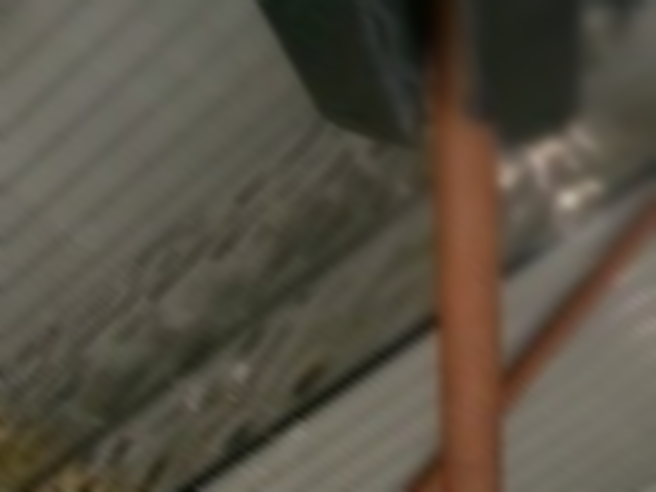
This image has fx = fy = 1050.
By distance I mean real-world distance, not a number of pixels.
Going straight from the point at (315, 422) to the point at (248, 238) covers 10.4 centimetres.
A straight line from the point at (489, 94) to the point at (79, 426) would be 18.8 centimetres long.
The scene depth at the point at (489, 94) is 9.2 centimetres.
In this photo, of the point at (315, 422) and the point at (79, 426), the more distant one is the point at (315, 422).
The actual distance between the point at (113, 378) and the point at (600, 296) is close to 13.6 centimetres.
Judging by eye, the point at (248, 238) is 25.9 centimetres from the camera.
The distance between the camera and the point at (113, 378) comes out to 26.4 centimetres.
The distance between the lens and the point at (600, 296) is 30.6 centimetres.
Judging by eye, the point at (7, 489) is 26.9 centimetres from the camera.
